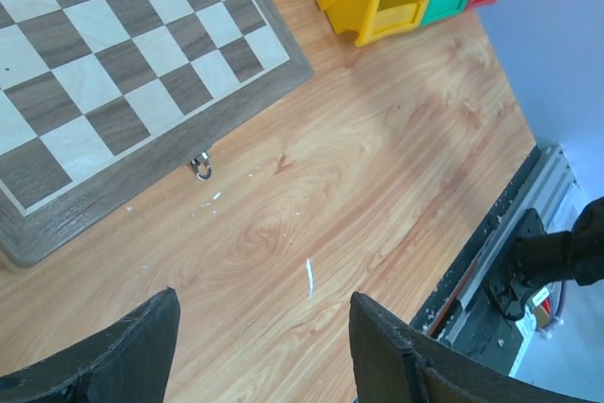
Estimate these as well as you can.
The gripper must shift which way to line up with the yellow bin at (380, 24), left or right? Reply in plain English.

Relative to my fingers, the yellow bin at (380, 24) is on my right.

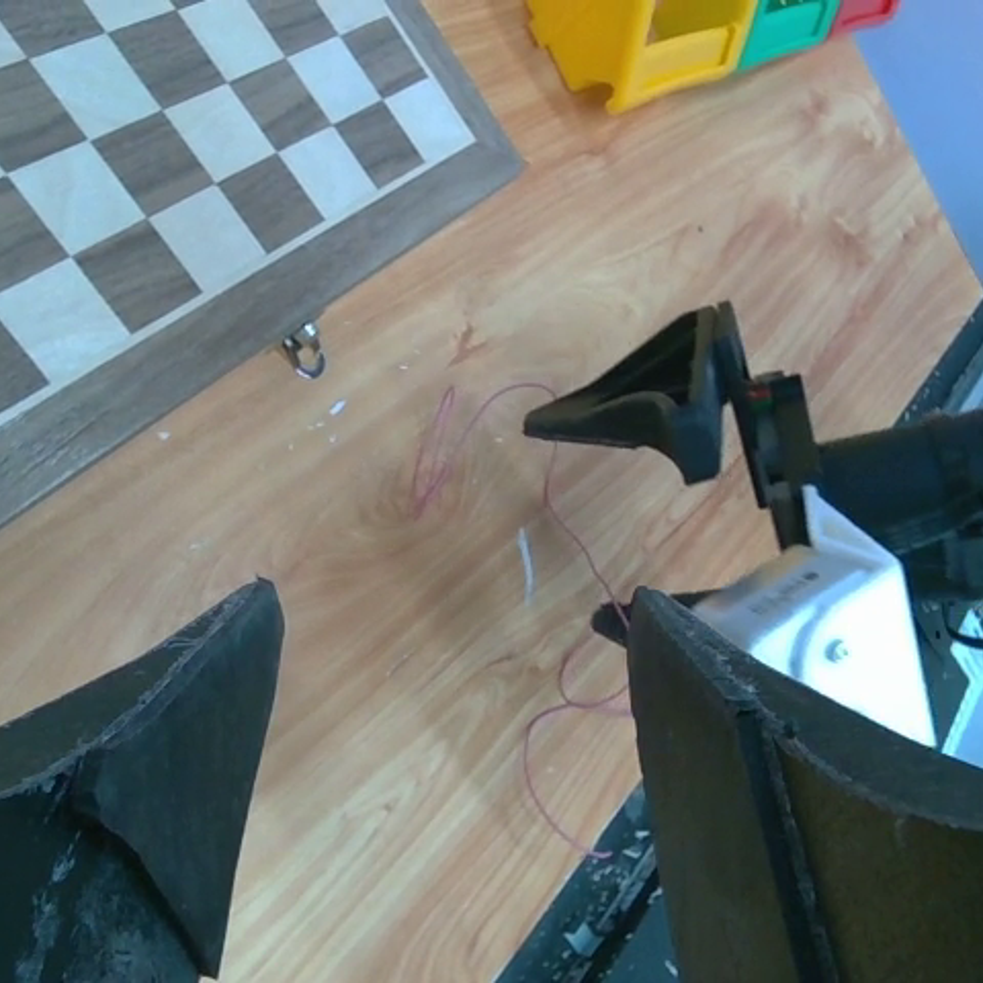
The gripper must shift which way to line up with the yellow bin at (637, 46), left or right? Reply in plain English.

Relative to my fingers, the yellow bin at (637, 46) is on my right.

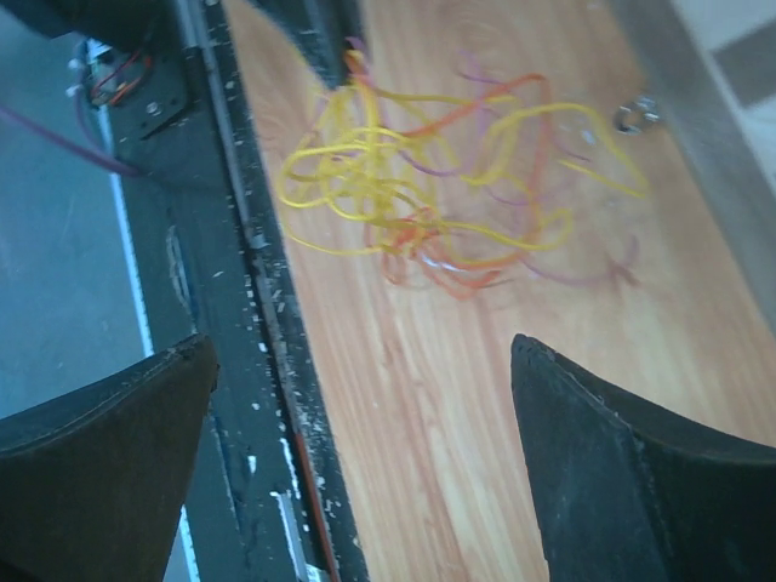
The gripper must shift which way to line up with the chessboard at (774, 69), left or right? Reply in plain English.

Relative to my fingers, the chessboard at (774, 69) is on my right.

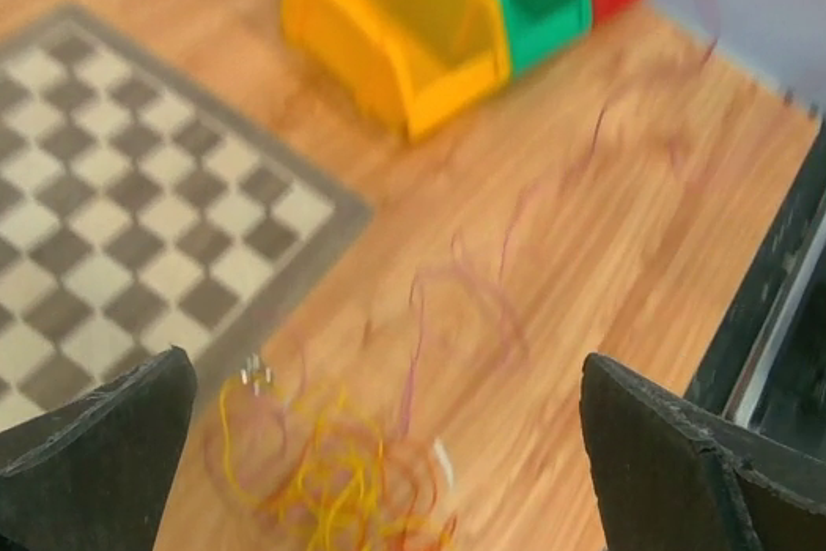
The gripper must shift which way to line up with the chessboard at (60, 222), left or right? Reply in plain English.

Relative to my fingers, the chessboard at (60, 222) is on my left.

